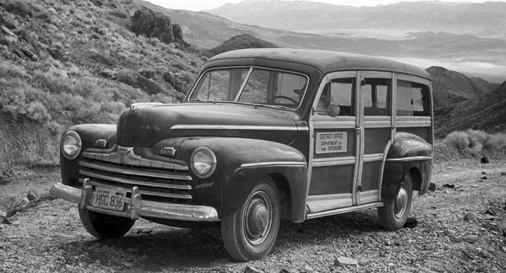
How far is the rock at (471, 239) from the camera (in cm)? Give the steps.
Endpoints: (462, 238), (481, 239)
Actual size ≈ 21.3 cm
Size in the image = √((481 - 462)² + (239 - 238)²) = 19 px
Focal length ≈ 690 px
Depth = focal length · actual size / size in the image = 690 · 21.3 / 19 = 773.5 cm
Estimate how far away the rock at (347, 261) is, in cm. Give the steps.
Endpoints: (334, 261), (358, 261)
Actual size ≈ 22.5 cm
Size in the image = 358 - 334 = 24 px
Depth = focal length · actual size / size in the image = 690 · 22.5 / 24 = 646.9 cm
